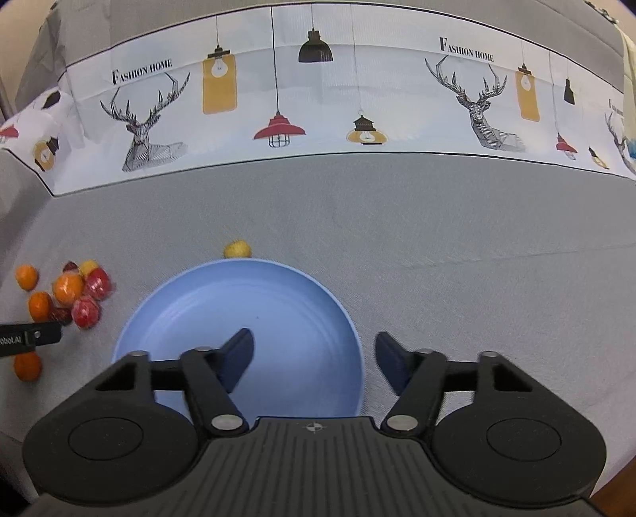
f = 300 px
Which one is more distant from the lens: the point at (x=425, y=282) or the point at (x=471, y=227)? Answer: point at (x=471, y=227)
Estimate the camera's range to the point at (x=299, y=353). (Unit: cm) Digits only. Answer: 23.3
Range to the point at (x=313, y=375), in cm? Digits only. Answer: 22.2
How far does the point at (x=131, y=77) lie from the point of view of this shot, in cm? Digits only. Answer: 39.2
